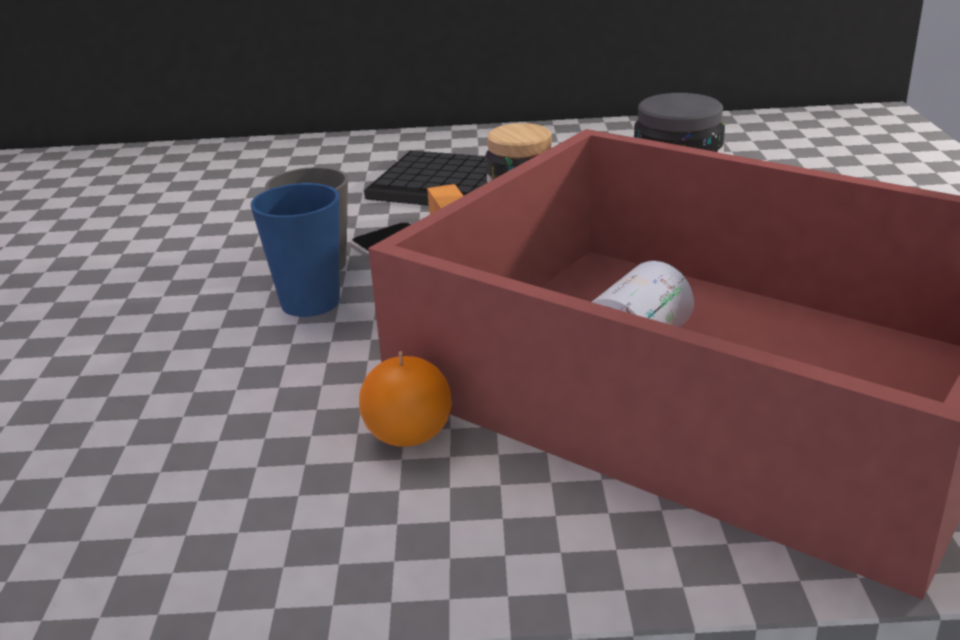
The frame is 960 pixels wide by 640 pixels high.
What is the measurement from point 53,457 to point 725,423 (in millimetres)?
469

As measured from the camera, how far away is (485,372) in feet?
2.259

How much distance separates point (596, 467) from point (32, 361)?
48.7 centimetres

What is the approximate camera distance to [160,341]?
2.781ft

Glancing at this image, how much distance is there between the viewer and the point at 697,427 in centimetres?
59.6

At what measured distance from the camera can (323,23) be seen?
1266mm

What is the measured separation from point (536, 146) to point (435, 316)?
11.30 inches

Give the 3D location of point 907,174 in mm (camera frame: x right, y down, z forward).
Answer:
(474, -161, 1095)

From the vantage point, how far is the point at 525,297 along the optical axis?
2.085ft

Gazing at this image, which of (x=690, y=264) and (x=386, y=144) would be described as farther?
(x=386, y=144)

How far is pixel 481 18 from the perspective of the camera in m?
1.268

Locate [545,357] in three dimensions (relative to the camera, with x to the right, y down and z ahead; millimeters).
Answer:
(43, 25, 647)

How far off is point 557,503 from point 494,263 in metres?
0.251

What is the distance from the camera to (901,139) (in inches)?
46.96

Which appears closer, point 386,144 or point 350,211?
point 350,211

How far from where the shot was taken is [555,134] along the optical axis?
1.269 m

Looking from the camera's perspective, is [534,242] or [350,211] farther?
[350,211]

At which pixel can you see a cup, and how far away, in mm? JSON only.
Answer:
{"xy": [301, 245], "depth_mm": 831}
